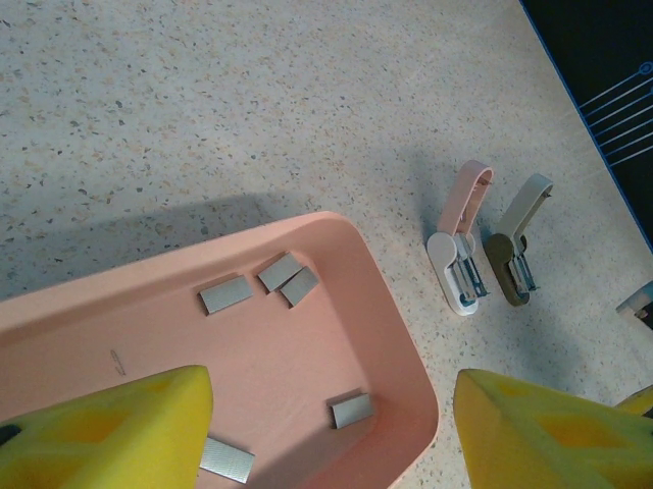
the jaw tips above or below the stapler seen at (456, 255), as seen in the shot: Below.
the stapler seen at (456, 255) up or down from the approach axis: Down.
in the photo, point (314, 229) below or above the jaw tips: Above.
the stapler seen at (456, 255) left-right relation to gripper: Right.
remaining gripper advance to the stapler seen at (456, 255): 19.1 centimetres.
